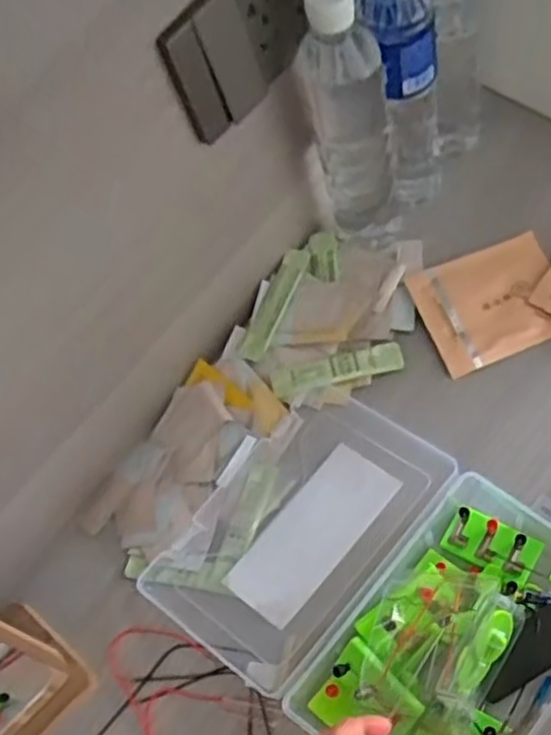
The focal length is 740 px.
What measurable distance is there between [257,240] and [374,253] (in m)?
0.103

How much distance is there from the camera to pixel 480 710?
473 mm

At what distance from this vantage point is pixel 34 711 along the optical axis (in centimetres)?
56.4

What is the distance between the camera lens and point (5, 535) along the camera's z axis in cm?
62.1

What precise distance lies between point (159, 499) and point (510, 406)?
0.997 ft

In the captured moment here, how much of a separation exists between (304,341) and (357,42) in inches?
8.49

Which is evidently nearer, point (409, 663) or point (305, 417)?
point (409, 663)

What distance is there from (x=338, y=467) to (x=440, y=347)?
0.142 meters

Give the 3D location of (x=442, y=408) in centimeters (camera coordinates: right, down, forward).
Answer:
(14.1, 3.5, 62.7)

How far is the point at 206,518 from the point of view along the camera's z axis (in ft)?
2.020

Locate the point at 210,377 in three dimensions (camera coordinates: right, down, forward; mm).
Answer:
(-51, 15, 669)

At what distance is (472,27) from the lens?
2.318 ft

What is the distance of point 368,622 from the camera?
0.507 meters

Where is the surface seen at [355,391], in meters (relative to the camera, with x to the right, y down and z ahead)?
(0.069, 0.023, 0.645)

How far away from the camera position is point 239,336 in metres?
0.695

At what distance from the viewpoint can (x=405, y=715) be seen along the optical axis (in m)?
0.466

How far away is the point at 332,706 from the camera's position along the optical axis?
50.0 centimetres

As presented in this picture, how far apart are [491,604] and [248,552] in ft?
0.677

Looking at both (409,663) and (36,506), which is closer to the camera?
(409,663)

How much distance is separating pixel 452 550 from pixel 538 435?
0.129 metres
